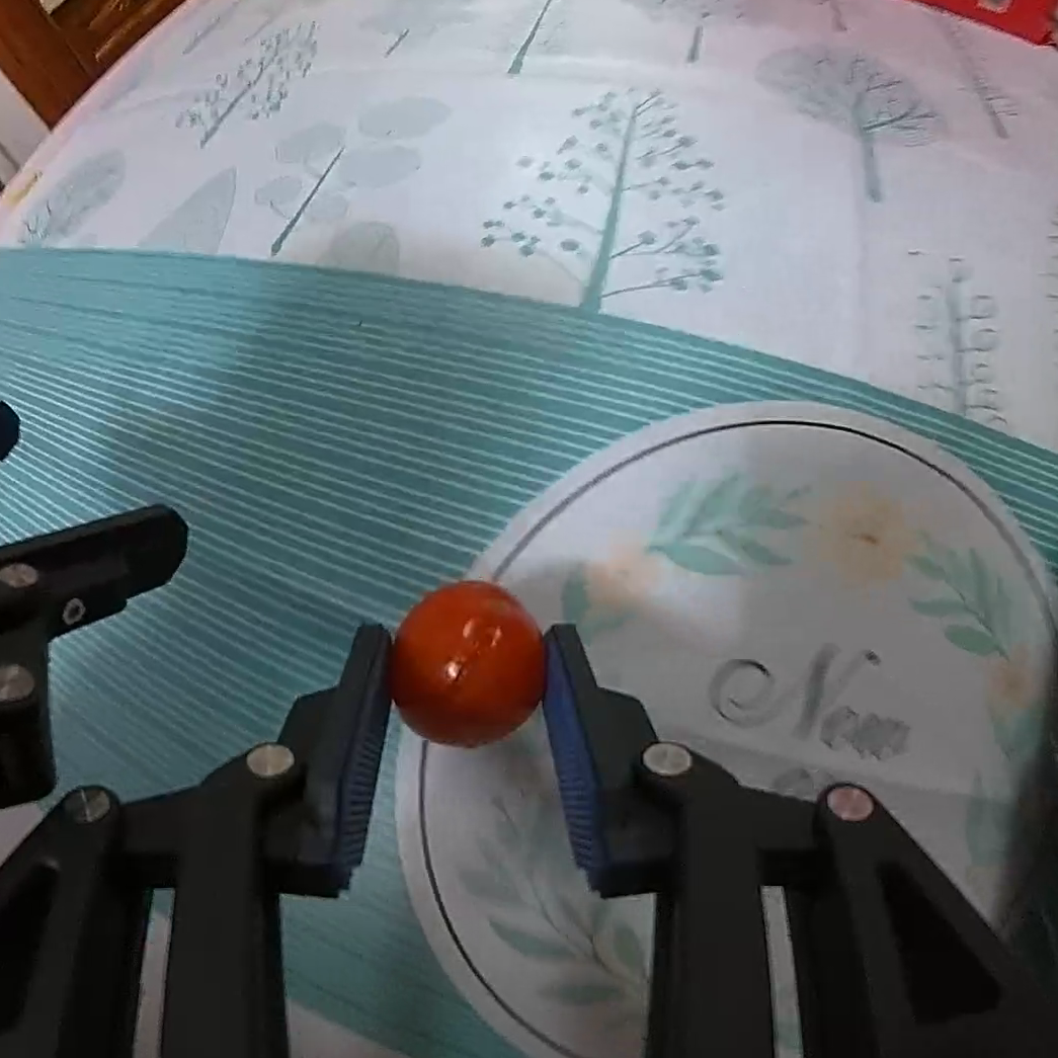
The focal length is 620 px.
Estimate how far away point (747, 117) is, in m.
0.204
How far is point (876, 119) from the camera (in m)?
0.193
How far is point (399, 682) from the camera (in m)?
0.111
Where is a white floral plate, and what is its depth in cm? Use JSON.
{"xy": [814, 599], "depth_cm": 13.9}
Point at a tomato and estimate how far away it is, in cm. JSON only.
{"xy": [465, 663], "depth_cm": 10.8}
